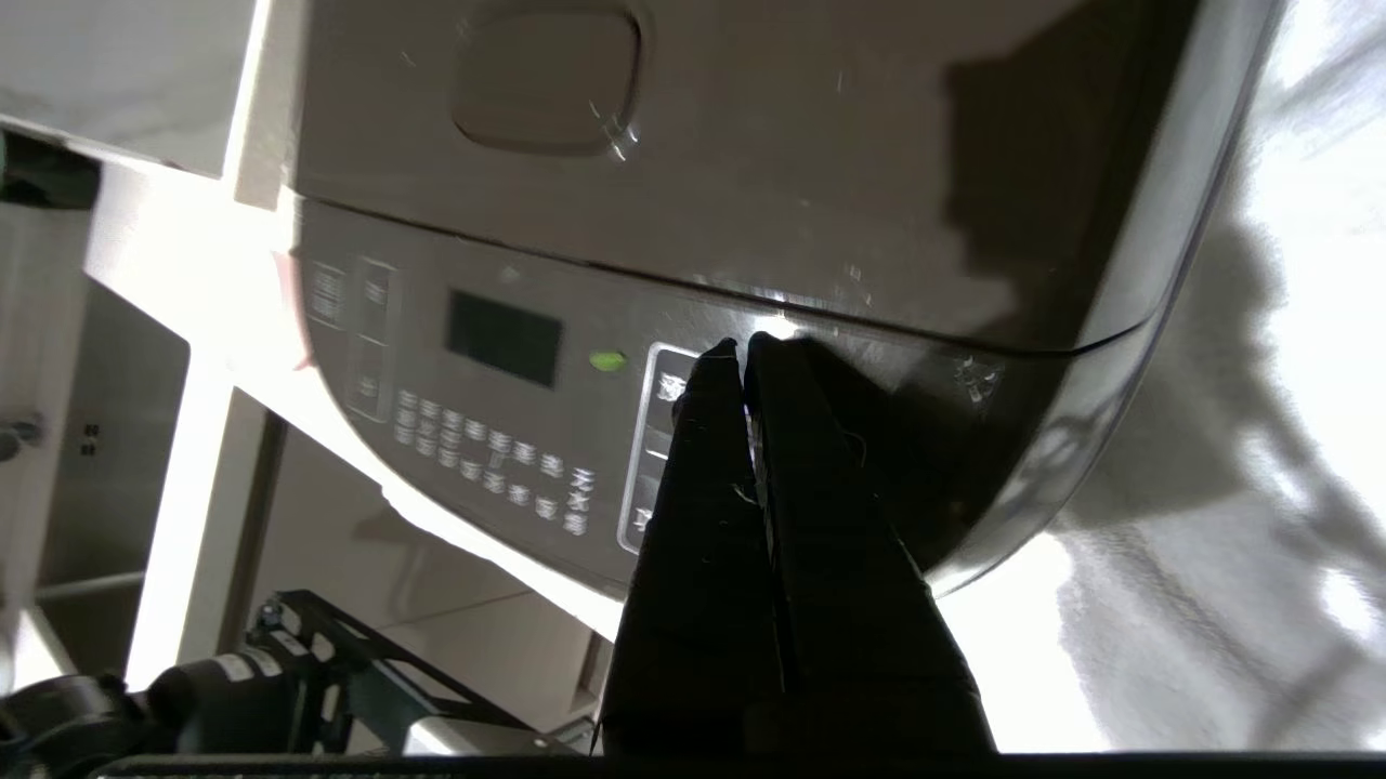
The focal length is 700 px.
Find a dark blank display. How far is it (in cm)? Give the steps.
Position in the image: (507, 337)
Opposite edges: (494, 367), (511, 306)
Size in pixels = sqrt((511 - 494)^2 + (367 - 306)^2) = 63 px
Physical size ≈ 1.5 cm
Depth = focal length * physical size / size in pixels = 700 * 1.5 / 63 = 16.7 cm
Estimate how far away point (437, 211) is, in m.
0.181
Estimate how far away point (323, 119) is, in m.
0.213
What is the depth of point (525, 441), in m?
0.165
